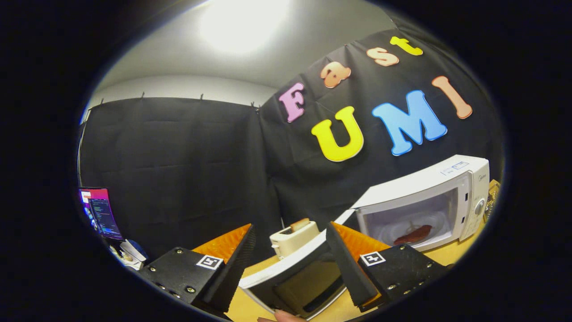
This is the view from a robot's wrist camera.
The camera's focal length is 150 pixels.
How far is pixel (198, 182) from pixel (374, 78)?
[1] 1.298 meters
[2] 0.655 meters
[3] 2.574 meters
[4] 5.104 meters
1

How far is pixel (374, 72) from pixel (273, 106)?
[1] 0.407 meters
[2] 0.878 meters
2

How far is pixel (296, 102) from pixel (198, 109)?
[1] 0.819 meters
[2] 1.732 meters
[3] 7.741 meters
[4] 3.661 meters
1

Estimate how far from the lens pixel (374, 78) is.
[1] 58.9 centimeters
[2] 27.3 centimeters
1

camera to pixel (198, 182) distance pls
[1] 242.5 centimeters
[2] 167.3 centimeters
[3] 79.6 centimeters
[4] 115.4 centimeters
3

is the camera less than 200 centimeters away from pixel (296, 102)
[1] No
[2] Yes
2

